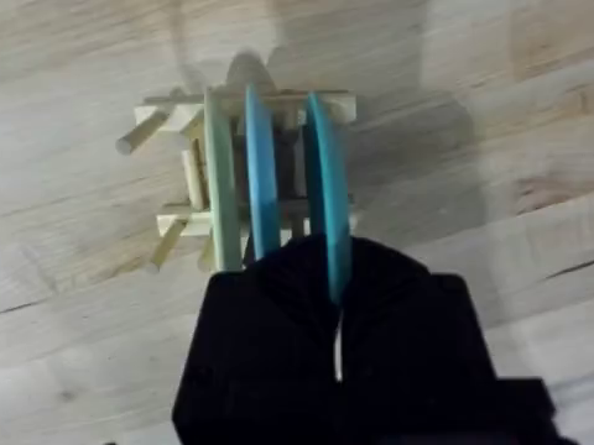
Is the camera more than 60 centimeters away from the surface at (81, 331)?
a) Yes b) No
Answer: b)
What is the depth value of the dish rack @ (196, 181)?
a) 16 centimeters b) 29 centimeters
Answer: b)
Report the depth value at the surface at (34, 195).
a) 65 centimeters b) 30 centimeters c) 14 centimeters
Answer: b)
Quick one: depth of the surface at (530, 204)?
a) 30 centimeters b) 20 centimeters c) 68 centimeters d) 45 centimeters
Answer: a)
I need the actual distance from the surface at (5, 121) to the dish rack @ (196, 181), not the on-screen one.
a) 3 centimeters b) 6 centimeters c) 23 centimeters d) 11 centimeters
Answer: d)
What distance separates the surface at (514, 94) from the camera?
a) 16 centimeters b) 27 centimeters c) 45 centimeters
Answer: b)
